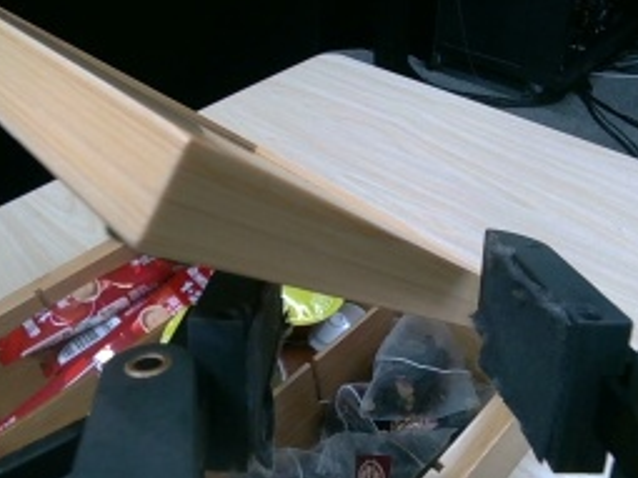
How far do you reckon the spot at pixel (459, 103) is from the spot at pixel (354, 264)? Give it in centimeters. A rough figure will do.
Looks like 51 centimeters.
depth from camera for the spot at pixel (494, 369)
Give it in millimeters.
Maybe 94 millimeters.
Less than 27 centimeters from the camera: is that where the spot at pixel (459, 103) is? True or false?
False.
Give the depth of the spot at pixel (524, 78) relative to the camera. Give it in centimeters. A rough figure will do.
168 centimeters or so.
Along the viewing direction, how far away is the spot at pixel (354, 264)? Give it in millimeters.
77 millimeters, roughly.
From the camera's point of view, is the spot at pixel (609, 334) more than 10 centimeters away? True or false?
False.
